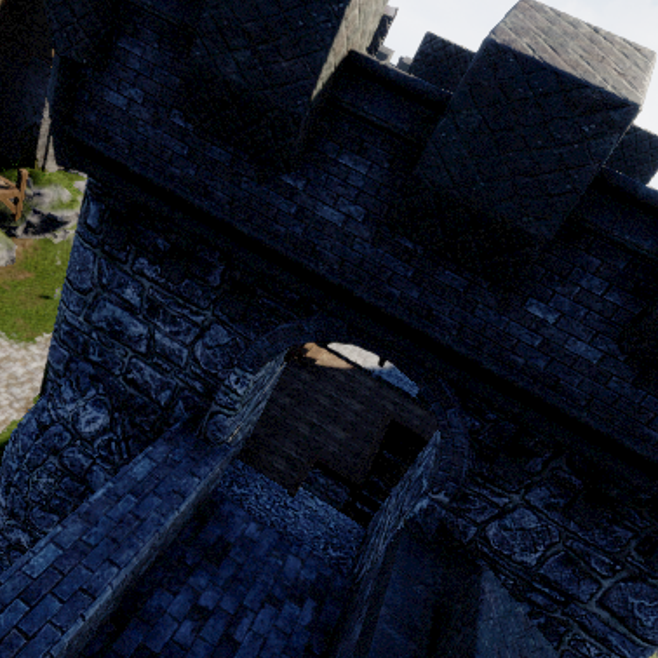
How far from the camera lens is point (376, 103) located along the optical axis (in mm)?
5828

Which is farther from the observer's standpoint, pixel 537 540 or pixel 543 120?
pixel 537 540

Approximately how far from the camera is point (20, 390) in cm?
2135

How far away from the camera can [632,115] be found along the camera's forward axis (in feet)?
16.1

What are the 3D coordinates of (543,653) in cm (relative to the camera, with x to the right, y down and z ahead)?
(224, 347, 606)

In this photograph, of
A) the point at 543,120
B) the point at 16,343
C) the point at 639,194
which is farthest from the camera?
the point at 16,343

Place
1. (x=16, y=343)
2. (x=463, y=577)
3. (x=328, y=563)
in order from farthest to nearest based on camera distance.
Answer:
(x=16, y=343)
(x=328, y=563)
(x=463, y=577)

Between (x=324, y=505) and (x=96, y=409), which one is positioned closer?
(x=96, y=409)

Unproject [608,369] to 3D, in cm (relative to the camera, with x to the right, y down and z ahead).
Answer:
(276, 44, 604)

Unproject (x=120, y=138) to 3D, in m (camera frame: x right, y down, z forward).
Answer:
(-2.59, -2.33, 6.74)

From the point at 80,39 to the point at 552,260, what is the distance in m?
5.65

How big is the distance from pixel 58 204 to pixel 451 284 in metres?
29.1

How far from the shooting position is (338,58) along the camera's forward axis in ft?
18.5

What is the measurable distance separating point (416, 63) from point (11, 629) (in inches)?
588

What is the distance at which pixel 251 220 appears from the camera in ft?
21.6

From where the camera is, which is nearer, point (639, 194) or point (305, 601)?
point (639, 194)

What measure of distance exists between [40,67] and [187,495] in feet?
95.2

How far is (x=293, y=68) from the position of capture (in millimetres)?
5449

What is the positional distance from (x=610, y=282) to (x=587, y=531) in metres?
3.27

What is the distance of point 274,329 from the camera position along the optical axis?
745 centimetres

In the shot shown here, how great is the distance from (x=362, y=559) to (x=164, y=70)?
7518 millimetres

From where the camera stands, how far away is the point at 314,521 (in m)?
10.0

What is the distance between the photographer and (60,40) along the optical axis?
242 inches
